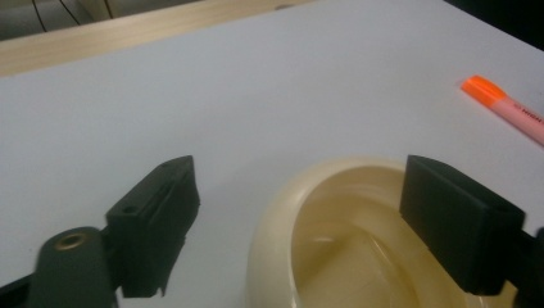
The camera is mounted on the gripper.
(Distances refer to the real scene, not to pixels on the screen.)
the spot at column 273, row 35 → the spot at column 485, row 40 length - 12.6 inches
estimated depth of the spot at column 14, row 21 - 47.5 inches
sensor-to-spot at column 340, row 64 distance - 12.9 inches
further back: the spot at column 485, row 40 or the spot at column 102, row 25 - the spot at column 485, row 40
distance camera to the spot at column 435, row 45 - 15.0 inches
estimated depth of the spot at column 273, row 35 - 13.6 inches
